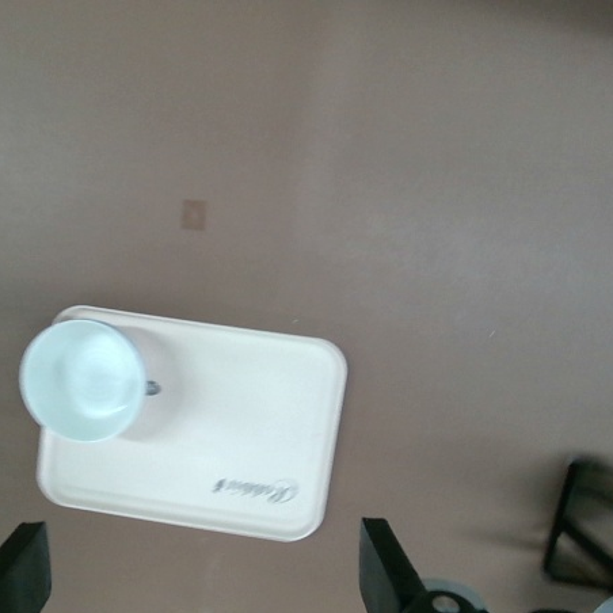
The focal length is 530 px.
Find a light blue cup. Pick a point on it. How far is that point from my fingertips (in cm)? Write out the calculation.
Where the fingertips would meet: pixel (207, 530), depth ≈ 16.4 cm
Light blue cup: pixel (83, 385), depth ≈ 53.7 cm
Forward = object depth − fingertip depth = 53.7 − 16.4 = 37.3 cm
Right of the fingertips ≈ -15.0 cm
Down from the fingertips ≈ -0.7 cm
Total distance = √(forward² + right² + down²) = √(37.3² + (-15.0)² + (-0.7)²) = 40.2 cm
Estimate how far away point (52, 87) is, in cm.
51.9
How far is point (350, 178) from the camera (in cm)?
51.7
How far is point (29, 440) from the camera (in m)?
0.566
